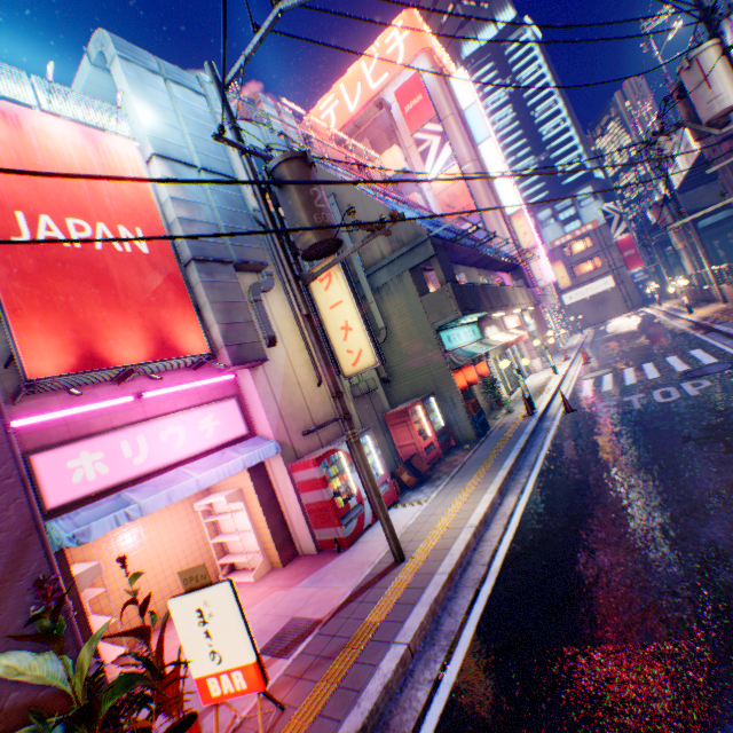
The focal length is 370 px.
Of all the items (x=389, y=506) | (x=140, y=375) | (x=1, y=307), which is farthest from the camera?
(x=389, y=506)

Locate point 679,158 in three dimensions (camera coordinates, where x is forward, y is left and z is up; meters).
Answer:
(27.20, -23.25, 15.43)

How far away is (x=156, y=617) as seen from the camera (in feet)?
14.2

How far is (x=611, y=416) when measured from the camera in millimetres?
10477

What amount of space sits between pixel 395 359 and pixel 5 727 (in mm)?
12290

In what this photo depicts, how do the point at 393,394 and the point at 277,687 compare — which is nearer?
the point at 277,687

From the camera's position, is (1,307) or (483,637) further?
(1,307)

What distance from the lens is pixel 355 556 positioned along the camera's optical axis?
744 cm

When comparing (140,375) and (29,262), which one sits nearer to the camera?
(29,262)

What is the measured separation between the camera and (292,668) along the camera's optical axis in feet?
15.9

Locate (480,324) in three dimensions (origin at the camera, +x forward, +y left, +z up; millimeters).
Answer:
(17547, -5456, 2001)

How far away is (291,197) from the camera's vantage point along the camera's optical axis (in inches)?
240

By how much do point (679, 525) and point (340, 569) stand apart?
551 centimetres

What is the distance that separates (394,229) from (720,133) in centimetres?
904

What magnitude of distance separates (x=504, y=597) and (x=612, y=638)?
1.40 m

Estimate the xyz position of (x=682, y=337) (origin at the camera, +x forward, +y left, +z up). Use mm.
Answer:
(17844, -15362, 1422)

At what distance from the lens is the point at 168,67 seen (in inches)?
366

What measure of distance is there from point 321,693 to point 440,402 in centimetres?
1009

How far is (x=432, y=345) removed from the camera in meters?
13.3

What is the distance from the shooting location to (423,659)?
4.41 m

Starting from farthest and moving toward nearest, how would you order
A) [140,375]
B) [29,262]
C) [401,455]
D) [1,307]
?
[401,455] > [140,375] > [29,262] > [1,307]

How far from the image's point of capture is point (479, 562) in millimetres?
5906

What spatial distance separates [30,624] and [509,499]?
7.51m
